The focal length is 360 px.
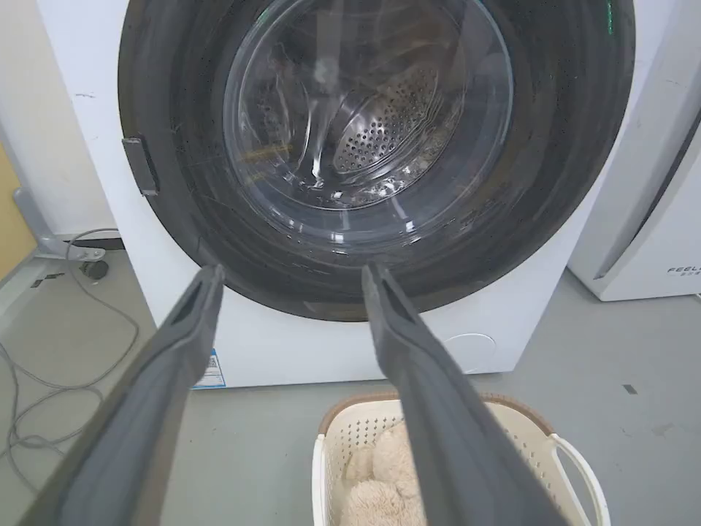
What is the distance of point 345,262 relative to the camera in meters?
0.48

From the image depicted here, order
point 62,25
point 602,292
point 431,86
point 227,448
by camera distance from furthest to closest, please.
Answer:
1. point 602,292
2. point 227,448
3. point 431,86
4. point 62,25

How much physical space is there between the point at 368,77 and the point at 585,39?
0.662ft

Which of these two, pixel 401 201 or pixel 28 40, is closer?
pixel 401 201

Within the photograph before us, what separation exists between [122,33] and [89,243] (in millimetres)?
928

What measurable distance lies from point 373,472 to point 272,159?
0.44 metres

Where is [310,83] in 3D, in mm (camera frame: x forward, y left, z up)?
(390, 45, 200)

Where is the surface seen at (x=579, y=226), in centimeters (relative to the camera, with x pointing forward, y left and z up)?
(50.9, -29.9, 4.9)

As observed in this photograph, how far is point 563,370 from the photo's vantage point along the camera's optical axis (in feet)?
2.46

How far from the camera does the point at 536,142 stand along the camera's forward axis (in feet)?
1.32

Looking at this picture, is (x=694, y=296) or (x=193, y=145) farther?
(x=694, y=296)

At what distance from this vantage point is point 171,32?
0.928ft

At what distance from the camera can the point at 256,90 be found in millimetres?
370

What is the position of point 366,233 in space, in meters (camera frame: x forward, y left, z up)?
(0.493, -0.019, 0.040)

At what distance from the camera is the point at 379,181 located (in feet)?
1.59

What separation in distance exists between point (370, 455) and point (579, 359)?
19.71 inches

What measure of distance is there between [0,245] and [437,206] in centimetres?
103.0

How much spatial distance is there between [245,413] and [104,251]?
748mm

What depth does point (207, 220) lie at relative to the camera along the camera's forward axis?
0.40 m

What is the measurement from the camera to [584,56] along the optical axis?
33.7cm

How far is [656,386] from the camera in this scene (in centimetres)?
72.7

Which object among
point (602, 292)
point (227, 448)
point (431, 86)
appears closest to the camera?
point (431, 86)
